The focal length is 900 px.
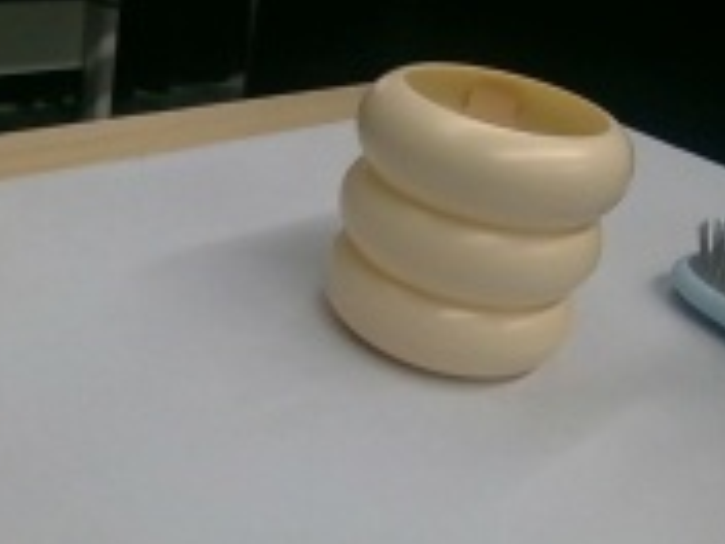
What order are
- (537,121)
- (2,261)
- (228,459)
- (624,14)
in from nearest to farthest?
(228,459) < (2,261) < (537,121) < (624,14)

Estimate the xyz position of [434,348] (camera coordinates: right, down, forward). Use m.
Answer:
(0.026, 0.029, 0.344)

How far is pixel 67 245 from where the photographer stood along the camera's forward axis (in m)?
0.379

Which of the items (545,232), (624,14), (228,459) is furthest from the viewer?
(624,14)

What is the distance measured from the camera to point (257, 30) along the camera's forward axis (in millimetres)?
1702

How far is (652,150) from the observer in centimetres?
68.2

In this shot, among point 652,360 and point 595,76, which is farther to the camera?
point 595,76

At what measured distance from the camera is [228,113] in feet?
2.027

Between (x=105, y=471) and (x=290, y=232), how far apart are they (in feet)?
0.633

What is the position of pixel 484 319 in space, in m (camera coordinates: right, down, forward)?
(0.043, 0.018, 0.341)

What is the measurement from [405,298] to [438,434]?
5.2cm

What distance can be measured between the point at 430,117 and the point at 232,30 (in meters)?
2.353

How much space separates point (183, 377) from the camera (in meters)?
0.319

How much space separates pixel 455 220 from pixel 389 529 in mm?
111

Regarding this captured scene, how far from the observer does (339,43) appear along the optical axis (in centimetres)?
151.7

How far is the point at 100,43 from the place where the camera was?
1.826 meters

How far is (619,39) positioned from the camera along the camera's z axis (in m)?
1.038

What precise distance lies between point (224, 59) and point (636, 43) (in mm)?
1742

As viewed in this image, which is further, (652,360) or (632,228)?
(632,228)

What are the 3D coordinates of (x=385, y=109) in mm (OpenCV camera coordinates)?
(7, -59, 332)

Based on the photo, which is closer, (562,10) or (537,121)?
(537,121)

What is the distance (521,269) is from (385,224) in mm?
51

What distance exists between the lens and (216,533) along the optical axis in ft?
0.846
